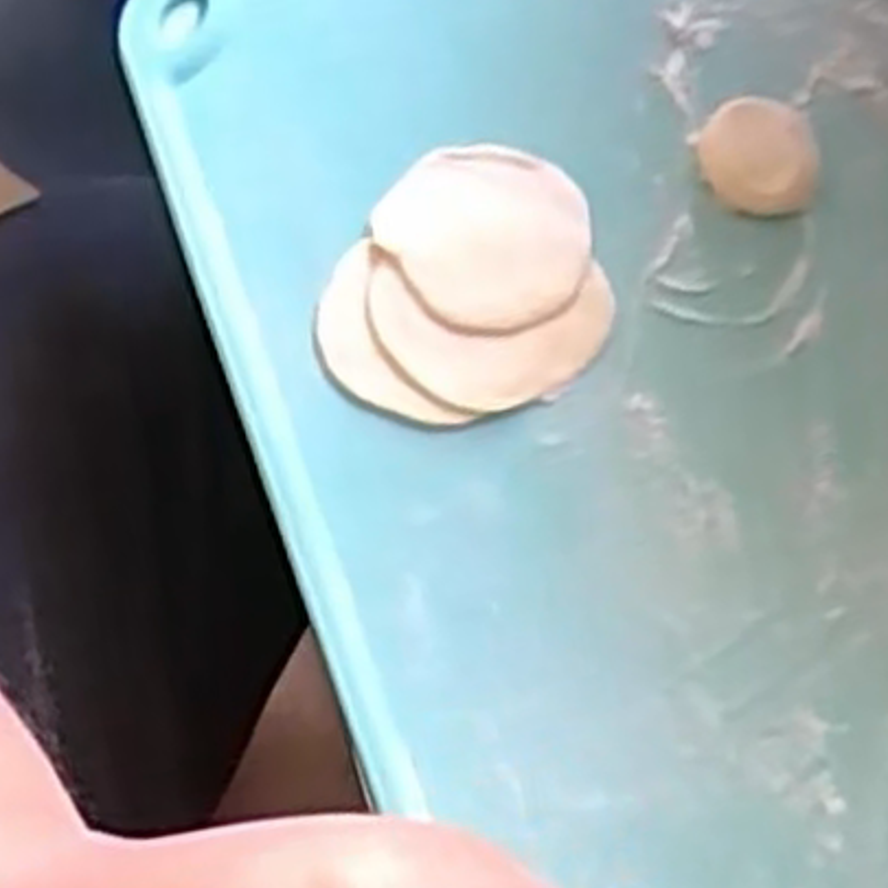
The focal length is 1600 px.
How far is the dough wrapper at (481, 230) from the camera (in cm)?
43.2
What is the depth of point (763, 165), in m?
0.43
